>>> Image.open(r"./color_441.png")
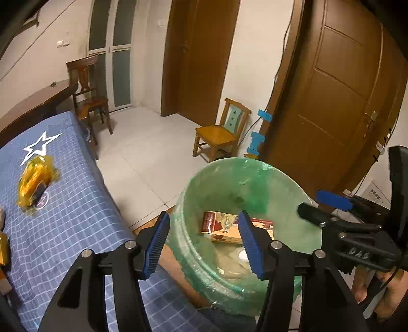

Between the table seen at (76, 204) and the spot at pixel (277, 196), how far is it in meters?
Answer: 0.329 m
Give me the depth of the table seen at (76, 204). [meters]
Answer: 0.156 m
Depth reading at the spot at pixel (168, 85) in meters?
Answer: 1.624 m
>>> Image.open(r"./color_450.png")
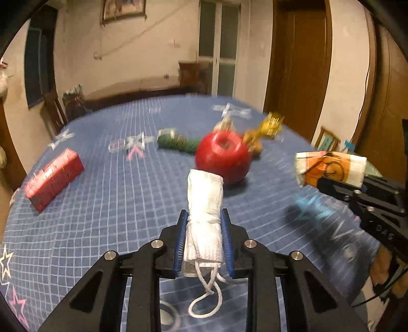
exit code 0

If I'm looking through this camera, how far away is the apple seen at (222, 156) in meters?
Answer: 0.189 m
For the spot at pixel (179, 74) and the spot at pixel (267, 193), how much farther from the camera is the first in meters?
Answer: 1.591 m
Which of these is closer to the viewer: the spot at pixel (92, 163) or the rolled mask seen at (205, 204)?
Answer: the rolled mask seen at (205, 204)
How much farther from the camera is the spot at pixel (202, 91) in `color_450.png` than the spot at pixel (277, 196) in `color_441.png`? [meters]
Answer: 1.712 m
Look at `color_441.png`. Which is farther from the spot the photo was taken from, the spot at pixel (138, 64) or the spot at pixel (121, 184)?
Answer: the spot at pixel (138, 64)
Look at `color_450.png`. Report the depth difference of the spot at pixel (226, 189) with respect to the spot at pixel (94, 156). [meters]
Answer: -0.051 m
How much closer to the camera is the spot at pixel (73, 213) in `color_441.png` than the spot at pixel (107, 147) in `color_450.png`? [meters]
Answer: 0.149 m
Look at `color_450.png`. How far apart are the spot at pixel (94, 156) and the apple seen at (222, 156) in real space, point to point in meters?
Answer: 0.265 m
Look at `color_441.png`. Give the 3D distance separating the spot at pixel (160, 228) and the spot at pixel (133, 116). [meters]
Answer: 2.129 m
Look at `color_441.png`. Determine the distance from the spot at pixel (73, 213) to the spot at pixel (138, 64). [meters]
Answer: 2.295 m
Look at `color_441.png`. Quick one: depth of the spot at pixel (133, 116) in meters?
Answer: 1.838 m
